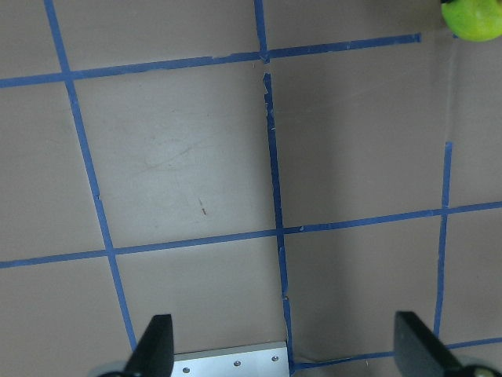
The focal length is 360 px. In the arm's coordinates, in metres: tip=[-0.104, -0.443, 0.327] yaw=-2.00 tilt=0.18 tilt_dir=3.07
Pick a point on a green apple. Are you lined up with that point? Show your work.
Green apple: pixel (474, 20)
Spot straight below the gripper: (247, 164)
Gap right in the picture: about 0.241 m
Gap up in the picture: about 0.162 m
Picture right, in the arm's axes = (cos(yaw), sin(yaw)) = (cos(-2.00), sin(-2.00)) = (-0.416, -0.909)
Picture up, in the arm's axes = (-sin(yaw), cos(yaw)) = (0.909, -0.416)
Move = gap right * picture right + gap up * picture up = 0.241 * (-0.416, -0.909) + 0.162 * (0.909, -0.416) = (0.047, -0.286) m
Target = tip + move = (-0.104, -0.443) + (0.047, -0.286) = (-0.057, -0.729) m
Length of the move = sqrt(0.047^2 + (-0.286)^2) = 0.290 m
Lined up (within 0.02 m)? 0.290 >= 0.02, so no
